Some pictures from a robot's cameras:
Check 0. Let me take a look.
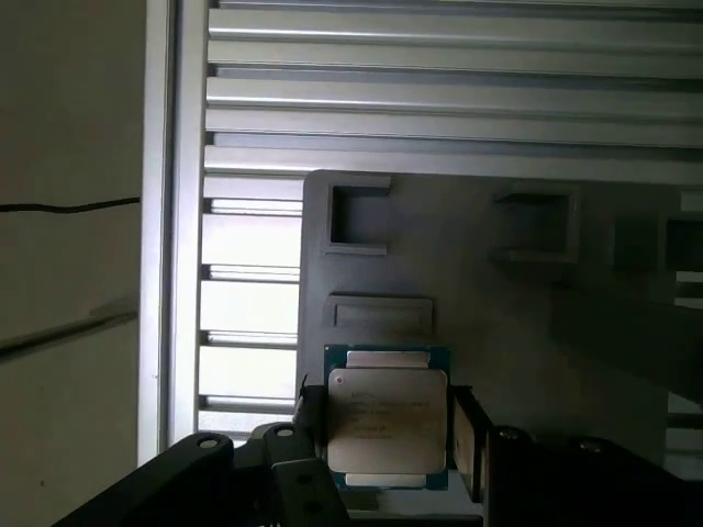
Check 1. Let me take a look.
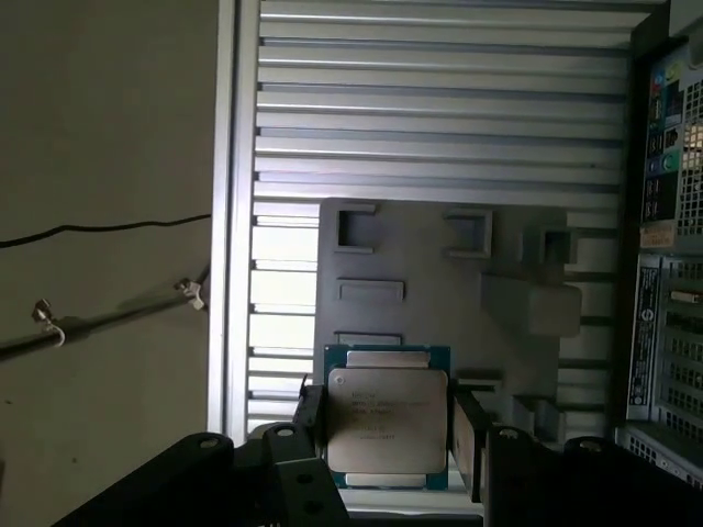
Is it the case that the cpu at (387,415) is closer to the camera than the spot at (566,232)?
Yes
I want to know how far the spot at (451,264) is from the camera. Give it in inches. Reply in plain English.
Its depth is about 15.0 inches.
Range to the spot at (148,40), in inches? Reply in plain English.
47.2 inches from the camera.
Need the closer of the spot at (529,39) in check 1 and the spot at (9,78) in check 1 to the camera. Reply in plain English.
Pretty sure it's the spot at (529,39) in check 1.
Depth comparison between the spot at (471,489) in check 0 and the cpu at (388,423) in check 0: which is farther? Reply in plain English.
the cpu at (388,423) in check 0
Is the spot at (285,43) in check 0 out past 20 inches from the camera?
No
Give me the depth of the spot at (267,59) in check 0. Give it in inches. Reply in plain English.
10.0 inches or so.
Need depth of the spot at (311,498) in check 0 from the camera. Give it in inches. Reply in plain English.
The depth is 3.3 inches.
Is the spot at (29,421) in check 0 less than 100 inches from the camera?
Yes
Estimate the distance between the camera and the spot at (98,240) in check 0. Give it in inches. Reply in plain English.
Approximately 42.8 inches.
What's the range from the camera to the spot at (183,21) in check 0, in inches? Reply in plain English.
It's roughly 9.9 inches from the lens.
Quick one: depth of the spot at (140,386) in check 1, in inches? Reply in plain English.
The spot at (140,386) in check 1 sits about 48.5 inches away.
